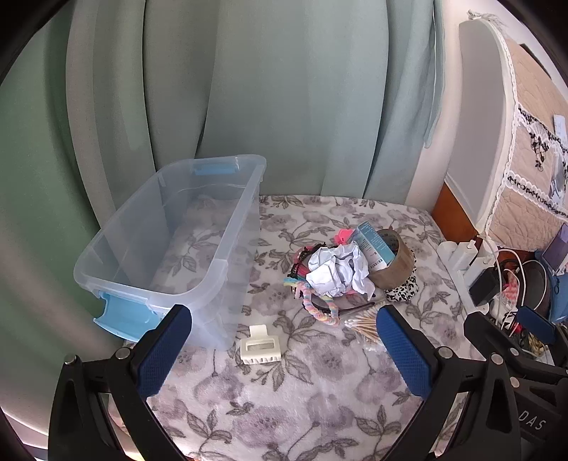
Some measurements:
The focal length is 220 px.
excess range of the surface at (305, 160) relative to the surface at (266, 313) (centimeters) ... 14
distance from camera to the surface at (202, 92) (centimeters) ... 33
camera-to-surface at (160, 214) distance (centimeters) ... 37
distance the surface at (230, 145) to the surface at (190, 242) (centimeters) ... 22
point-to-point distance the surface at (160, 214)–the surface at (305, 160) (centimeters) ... 32
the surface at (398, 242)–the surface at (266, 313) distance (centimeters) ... 23
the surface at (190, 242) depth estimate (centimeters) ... 44
